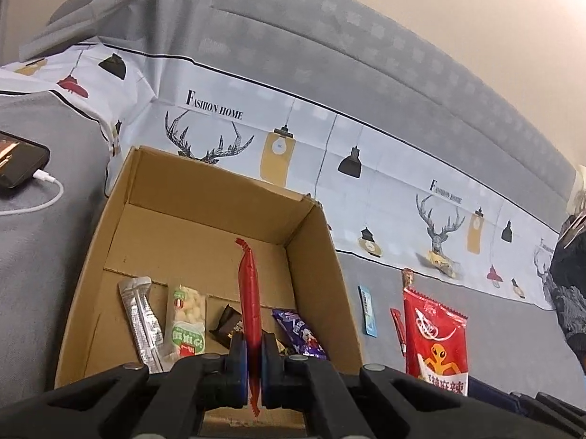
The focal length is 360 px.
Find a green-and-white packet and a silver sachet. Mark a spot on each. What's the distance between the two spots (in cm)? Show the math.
Green-and-white packet: at (185, 317), depth ≈ 38.8 cm
Silver sachet: at (144, 322), depth ≈ 38.0 cm
Offset in the image plane ≈ 4.7 cm
Depth offset = 38.8 - 38.0 = 0.8 cm
Straight-line distance = √(offset in the image plane² + depth offset²) = √(4.7² + 0.8²) = 4.8 cm
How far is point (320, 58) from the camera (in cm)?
64.6
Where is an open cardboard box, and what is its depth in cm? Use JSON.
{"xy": [208, 204], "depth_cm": 52.2}
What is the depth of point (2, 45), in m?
0.653
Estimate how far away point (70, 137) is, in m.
0.373
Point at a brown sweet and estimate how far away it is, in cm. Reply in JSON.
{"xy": [228, 320], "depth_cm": 43.1}
